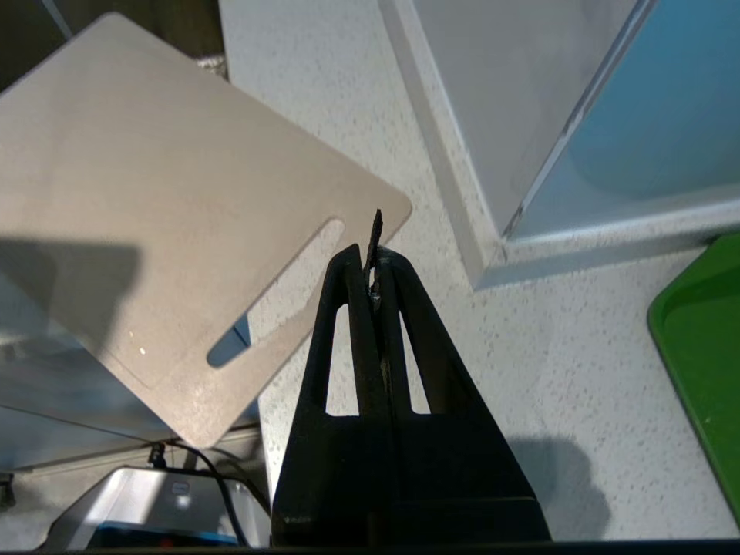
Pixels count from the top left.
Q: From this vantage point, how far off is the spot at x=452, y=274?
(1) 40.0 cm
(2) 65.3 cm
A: 1
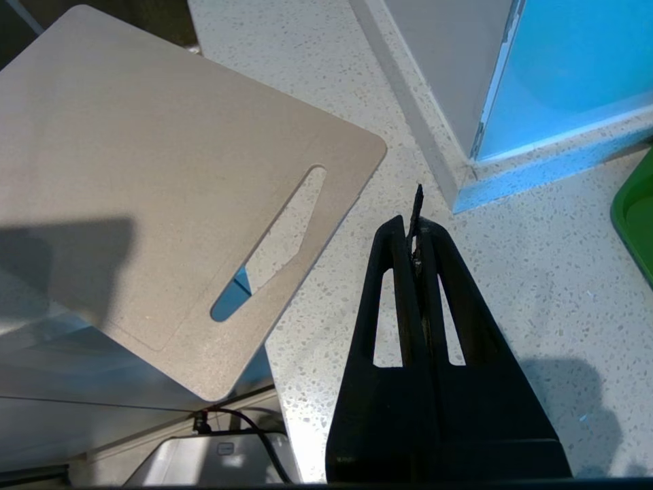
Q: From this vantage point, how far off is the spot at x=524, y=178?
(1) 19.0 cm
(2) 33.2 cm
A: 2
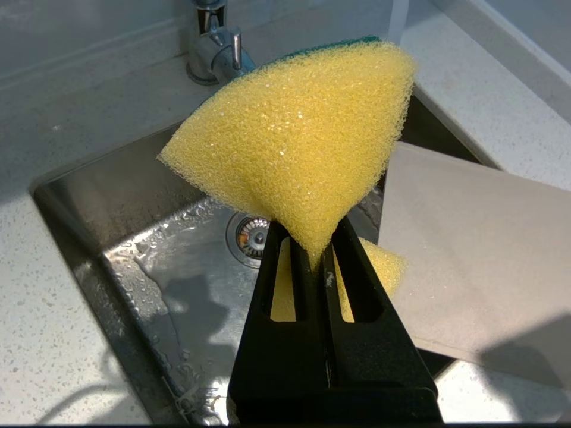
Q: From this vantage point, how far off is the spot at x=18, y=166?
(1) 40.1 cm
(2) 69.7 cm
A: 1
